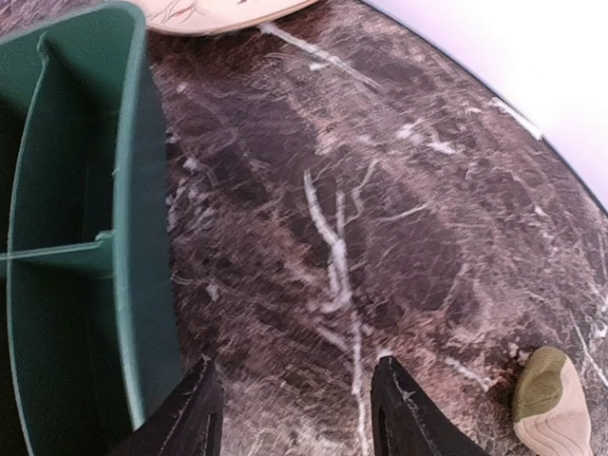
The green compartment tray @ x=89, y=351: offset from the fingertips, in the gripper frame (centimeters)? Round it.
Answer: left by 12, down by 4, forward by 4
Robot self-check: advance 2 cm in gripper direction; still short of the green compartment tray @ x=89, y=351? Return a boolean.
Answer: true
